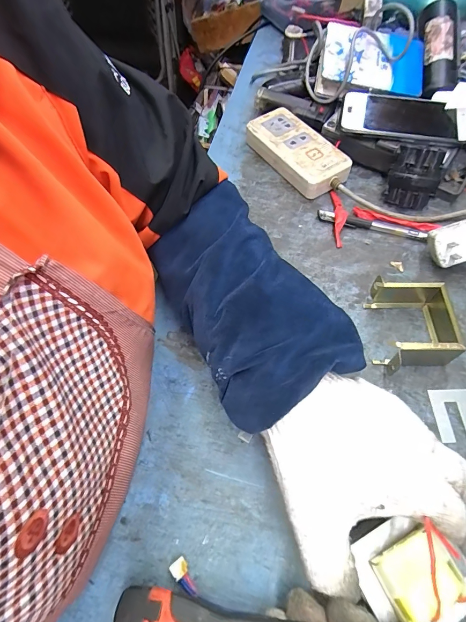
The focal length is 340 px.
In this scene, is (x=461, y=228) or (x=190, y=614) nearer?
(x=190, y=614)

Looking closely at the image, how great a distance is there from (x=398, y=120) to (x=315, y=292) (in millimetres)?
295

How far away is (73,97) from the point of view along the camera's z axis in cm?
19.3

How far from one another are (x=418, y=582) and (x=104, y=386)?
0.216 metres

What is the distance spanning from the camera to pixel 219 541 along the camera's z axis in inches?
10.49

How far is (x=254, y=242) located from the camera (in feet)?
0.984

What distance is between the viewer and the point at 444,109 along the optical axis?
406 millimetres

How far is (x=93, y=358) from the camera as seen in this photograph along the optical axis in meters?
0.213

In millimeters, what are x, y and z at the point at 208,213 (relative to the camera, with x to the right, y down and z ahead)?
(-21, -88, 303)

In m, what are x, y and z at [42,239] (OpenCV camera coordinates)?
(-0.101, -0.039, 0.186)

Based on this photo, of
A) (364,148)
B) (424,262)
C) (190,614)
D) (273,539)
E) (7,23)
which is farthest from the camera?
(364,148)

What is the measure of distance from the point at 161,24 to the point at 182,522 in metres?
1.989

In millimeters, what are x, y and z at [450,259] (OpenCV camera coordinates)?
(224, -53, 338)

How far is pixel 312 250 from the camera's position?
390 millimetres

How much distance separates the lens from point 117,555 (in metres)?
0.267

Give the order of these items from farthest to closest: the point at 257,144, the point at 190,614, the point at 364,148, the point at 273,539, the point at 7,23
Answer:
the point at 257,144 > the point at 364,148 > the point at 273,539 > the point at 190,614 > the point at 7,23

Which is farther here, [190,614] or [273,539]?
[273,539]

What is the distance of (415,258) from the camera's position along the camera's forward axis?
0.375m

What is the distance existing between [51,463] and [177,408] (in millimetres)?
153

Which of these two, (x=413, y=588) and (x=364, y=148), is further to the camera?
(x=364, y=148)

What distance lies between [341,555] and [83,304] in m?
0.210

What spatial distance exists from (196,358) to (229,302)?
10.4 cm

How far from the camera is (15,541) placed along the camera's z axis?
0.147 meters
